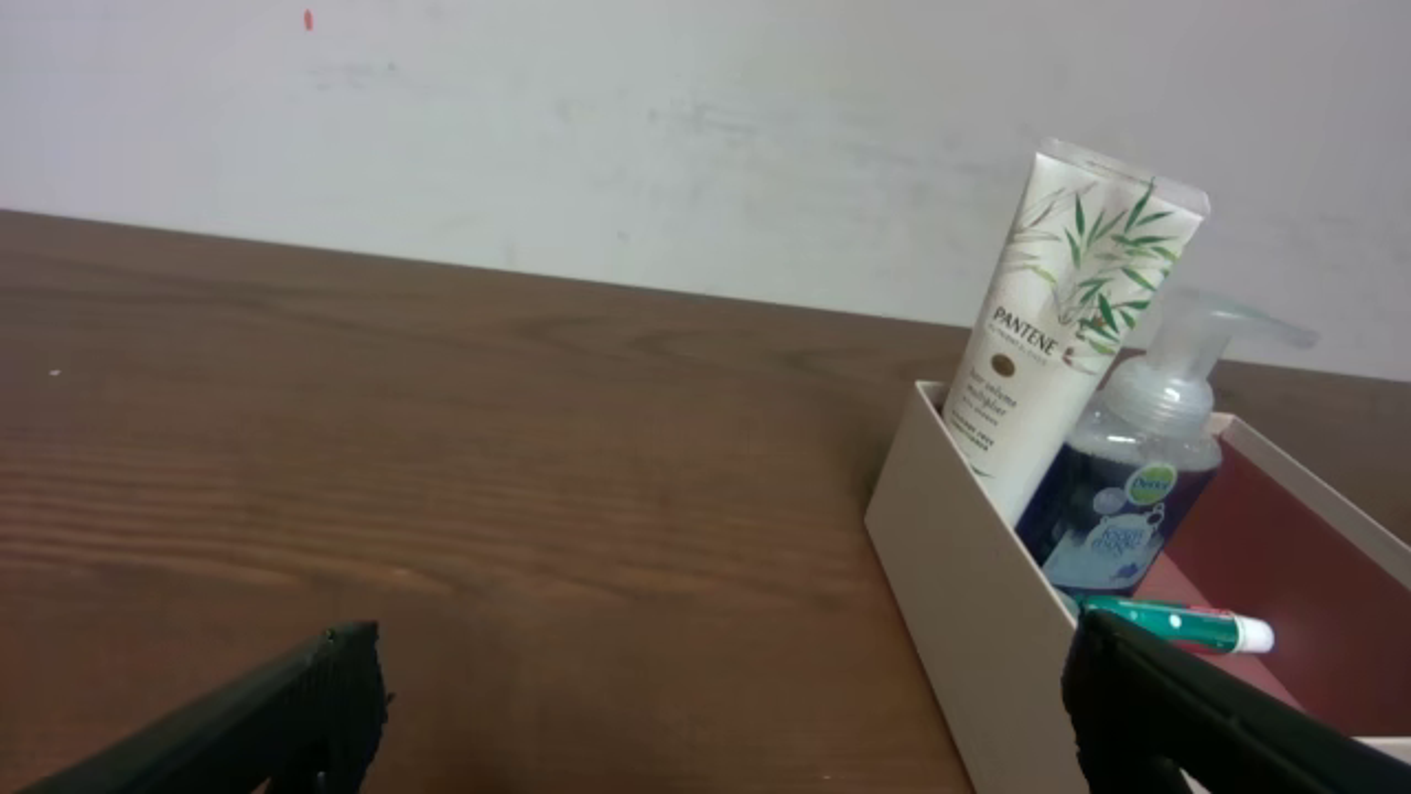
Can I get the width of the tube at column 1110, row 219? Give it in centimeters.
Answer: approximately 5.6 centimeters
